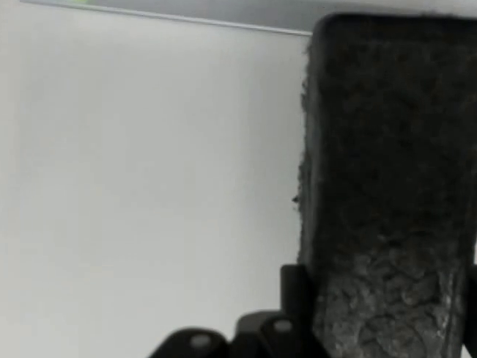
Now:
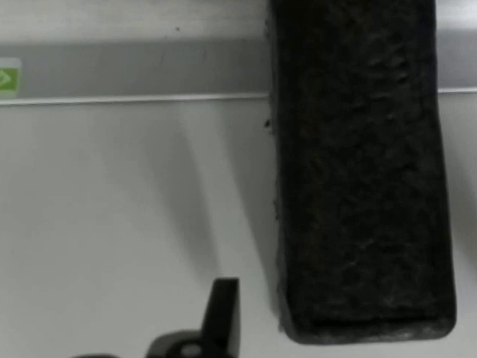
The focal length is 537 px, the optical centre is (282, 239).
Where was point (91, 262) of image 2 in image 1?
[93, 94]
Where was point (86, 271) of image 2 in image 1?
[89, 98]
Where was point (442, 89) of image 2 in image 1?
hidden
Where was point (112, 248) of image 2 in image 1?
[107, 89]
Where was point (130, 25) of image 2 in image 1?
out of view
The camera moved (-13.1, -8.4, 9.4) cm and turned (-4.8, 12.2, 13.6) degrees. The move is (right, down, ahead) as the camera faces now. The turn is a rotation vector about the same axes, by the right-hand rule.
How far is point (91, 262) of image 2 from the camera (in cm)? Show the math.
Same point in image 1: (93, 94)
Lens distortion: small
Corrected for the turn = (93, 94) rotated by (4.8, -12.2, -13.6) degrees = (-95, 96)
Shift in x = -95 − 91 = -186 px
Pixels from centre = -95 − 282 = -377 px
Depth = (focal length × move right − pixels from centre × move ahead) / shift = (537 × (-13.1) − (-377) × 9.4) / (-186) = (-7034.7 − (-3543.8)) / (-186) = -3490.9 / (-186) = 18.8 cm
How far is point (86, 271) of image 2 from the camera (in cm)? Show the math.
Same point in image 1: (89, 98)
Lens distortion: small
Corrected for the turn = (89, 98) rotated by (4.8, -12.2, -13.6) degrees = (-98, 101)
Shift in x = -98 − 86 = -184 px
Pixels from centre = -98 − 282 = -380 px
Depth = (focal length × move right − pixels from centre × move ahead) / shift = (537 × (-13.1) − (-380) × 9.4) / (-184) = (-7034.7 − (-3572)) / (-184) = -3462.7 / (-184) = 18.8 cm
